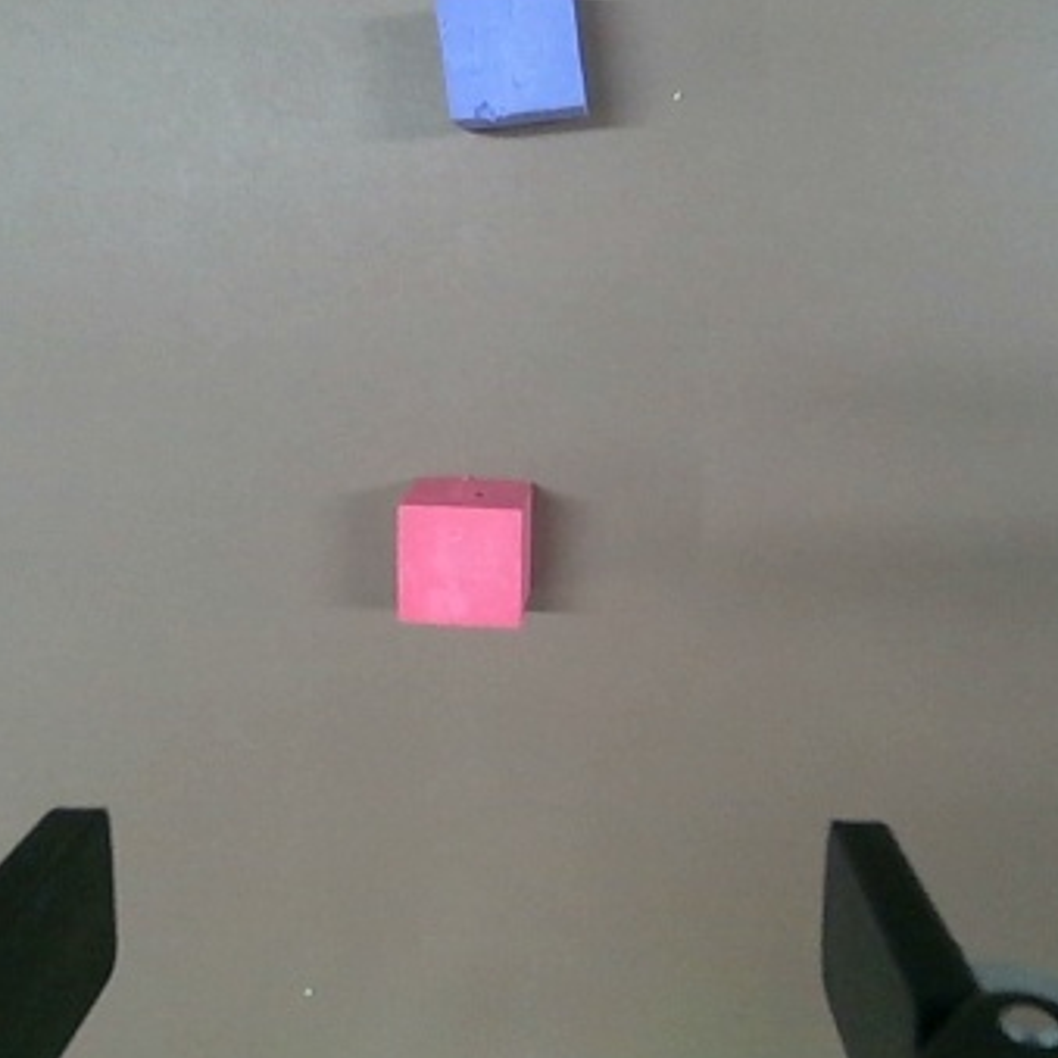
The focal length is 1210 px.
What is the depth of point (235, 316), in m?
0.620
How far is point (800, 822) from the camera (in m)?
0.652
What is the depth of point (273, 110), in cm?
60.1
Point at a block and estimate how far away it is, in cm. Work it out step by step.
Location: (513, 67)
Edge pixels: (445, 59), (578, 42)
Span in the image = sqrt((578 - 445)**2 + (59 - 42)**2) = 134 px
Real span ~ 5.9 cm
Distance from the camera = focal length * real span / span in the image = 1210 * 5.9 / 134 = 53.3 cm
